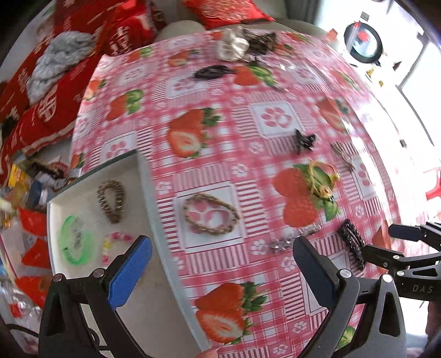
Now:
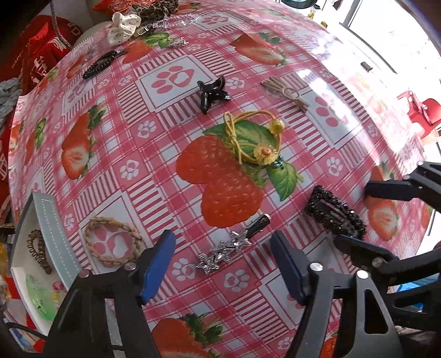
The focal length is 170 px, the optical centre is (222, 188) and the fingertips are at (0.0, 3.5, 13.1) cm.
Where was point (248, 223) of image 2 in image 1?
[306, 228]
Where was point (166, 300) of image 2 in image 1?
[237, 267]
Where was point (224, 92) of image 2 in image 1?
[311, 144]
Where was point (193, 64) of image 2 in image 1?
[291, 112]
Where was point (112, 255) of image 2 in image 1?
[206, 224]
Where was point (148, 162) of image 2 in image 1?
[254, 171]
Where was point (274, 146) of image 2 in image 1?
[330, 188]
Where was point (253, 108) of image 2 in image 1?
[323, 160]
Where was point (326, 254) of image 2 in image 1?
[342, 263]
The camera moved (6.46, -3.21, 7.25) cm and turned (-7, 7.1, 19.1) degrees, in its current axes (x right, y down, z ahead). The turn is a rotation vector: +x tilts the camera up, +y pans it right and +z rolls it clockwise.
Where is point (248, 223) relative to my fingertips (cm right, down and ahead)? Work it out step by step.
Same point in image 1: (306, 228)
Lens distortion: large, but it mostly cancels out here
Without the rotation = (306, 228) rotated by (7, -7.1, -19.1) degrees = (285, 181)
Disparity in y = 181 − 223 = -42 px
Pixels from centre = 181 − 188 = -7 px
Depth = (focal length × move down − pixels from centre × move ahead) / disparity = (170 × (-3.21) − (-7) × 7.25) / (-42) = (-545.7 − (-50.75)) / (-42) = -494.95 / (-42) = 11.8 cm
Right of the camera = (x − centre x) × depth / focal length = (248 − 222) × 11.8 / 170 = 1.8 cm
Down from the camera = (y − centre y) × depth / focal length = (223 − 188) × 11.8 / 170 = 2.4 cm
Offset = (right, down, depth) − fingertips = (1.8, 2.4, 11.8) − (0.0, 3.5, 13.1) = (1.8, -1.1, -1.3) cm
Between the fingers? maybe
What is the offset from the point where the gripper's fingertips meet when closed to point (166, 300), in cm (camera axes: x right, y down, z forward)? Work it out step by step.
Same point in image 1: (237, 267)
Lens distortion: too large to triangulate
Depth by eye ≈ 11.2 cm
Right of the camera ≈ -4.5 cm
Down from the camera ≈ 9.1 cm
Offset = (right, down, depth) − fingertips = (-4.5, 9.1, 11.2) − (0.0, 3.5, 13.1) = (-4.5, 5.6, -1.9) cm
Between the fingers? no
